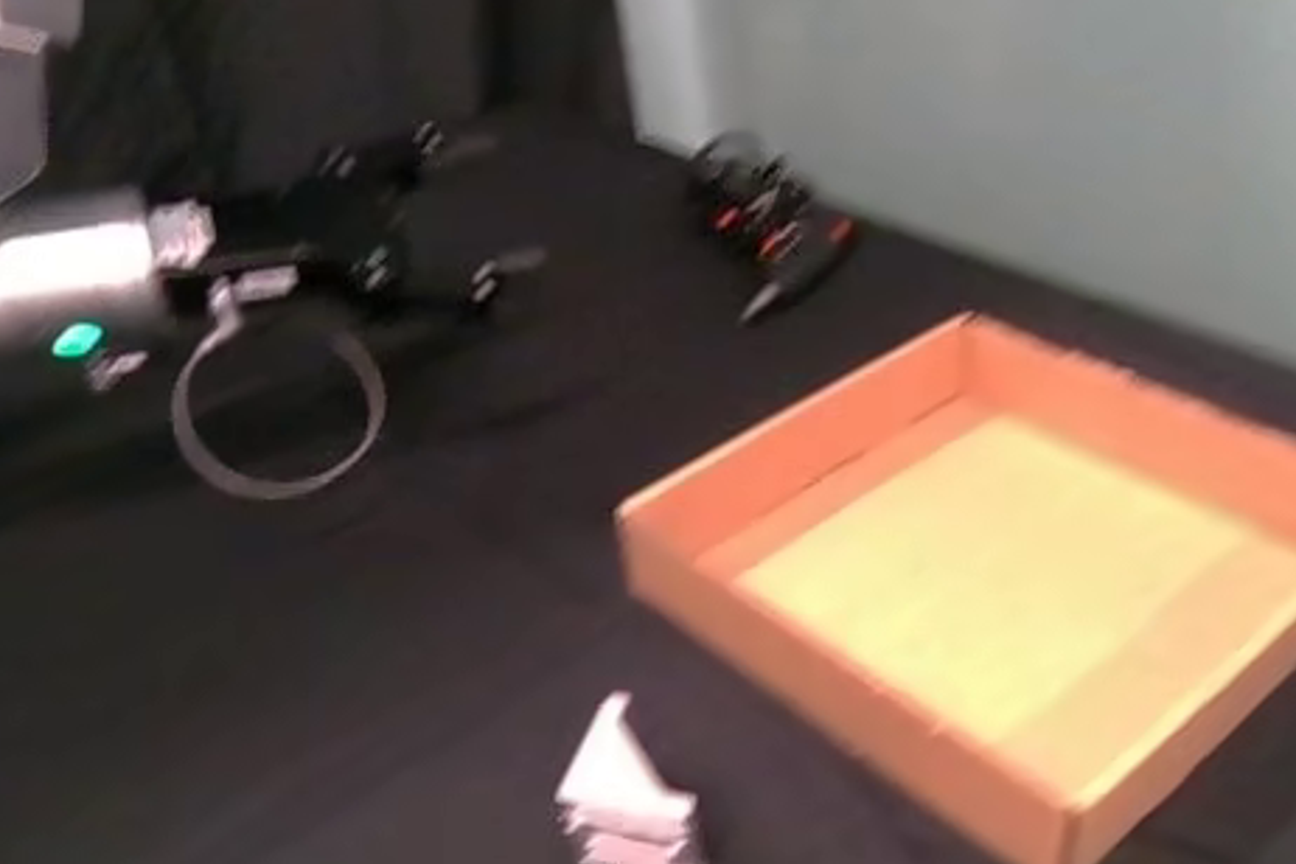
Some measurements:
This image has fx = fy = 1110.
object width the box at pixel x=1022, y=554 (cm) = 20.5
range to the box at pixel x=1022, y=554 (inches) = 17.0
